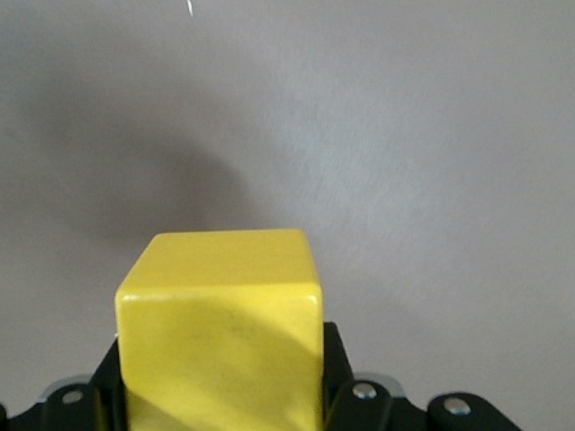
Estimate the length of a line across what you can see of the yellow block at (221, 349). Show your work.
Actual size ≈ 4.8 cm
Endpoints: (121, 353), (321, 347)
Size in the image = sqrt((321 - 121)^2 + (353 - 347)^2) = 200 px
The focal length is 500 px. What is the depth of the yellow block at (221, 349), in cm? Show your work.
Distance from the camera = focal length * actual size / size in the image = 500 * 4.8 / 200 = 12.0 cm
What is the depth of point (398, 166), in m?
0.253
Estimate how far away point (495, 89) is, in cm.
25.3
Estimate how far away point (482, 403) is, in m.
0.106
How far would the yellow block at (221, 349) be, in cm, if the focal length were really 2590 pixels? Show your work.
Distance from the camera = focal length * actual size / size in the image = 2590 * 4.8 / 200 = 62.2 cm
